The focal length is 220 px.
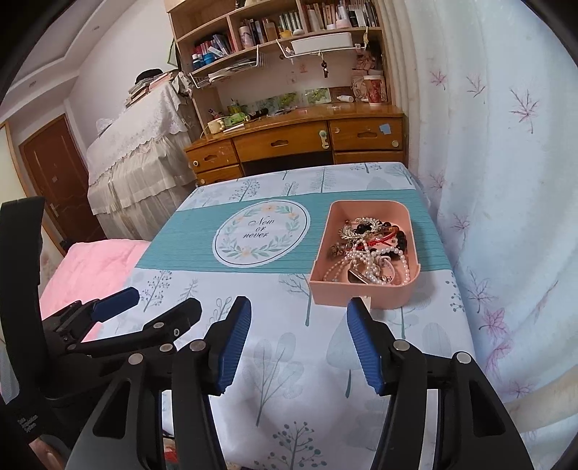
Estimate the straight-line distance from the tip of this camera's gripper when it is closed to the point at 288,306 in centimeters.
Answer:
21.1

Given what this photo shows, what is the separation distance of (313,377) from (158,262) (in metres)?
0.47

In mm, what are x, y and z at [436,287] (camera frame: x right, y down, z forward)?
(214, 60, 292)

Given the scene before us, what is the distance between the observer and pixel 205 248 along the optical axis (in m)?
0.48

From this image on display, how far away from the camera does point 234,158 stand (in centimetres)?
116.5

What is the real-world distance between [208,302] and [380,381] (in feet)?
1.20

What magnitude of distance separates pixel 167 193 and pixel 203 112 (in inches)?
24.05

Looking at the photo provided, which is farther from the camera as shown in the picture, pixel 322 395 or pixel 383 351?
pixel 322 395

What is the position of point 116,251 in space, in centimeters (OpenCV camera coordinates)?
(-92.9, 1.7, 85.5)

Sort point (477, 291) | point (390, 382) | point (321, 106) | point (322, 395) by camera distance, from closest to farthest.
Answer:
point (390, 382)
point (322, 395)
point (477, 291)
point (321, 106)

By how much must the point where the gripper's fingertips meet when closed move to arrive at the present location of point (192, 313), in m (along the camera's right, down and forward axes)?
(-0.076, 0.010, 0.011)

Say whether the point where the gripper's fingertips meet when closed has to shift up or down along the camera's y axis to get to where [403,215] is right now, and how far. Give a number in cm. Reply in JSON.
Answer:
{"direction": "up", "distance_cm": 9.7}

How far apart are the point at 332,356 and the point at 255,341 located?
11.3cm

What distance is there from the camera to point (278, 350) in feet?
0.93

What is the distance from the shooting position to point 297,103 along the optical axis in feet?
4.42

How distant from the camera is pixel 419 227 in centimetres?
38.9

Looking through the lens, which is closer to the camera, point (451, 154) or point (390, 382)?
point (390, 382)

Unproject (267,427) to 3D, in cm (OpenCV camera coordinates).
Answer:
(-3.7, 22.1, 20.6)

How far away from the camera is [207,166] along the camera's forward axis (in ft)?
4.02

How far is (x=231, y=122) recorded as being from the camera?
4.178 feet

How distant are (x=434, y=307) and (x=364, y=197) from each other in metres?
0.30

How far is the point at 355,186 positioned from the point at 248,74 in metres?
1.40

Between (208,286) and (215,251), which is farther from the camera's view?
(215,251)

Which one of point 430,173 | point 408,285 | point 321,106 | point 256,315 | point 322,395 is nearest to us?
point 322,395

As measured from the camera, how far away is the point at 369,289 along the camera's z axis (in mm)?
275

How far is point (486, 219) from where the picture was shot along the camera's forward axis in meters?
0.29

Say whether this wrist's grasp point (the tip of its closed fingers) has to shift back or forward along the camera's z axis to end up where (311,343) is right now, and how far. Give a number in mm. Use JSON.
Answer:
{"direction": "forward", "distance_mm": 153}
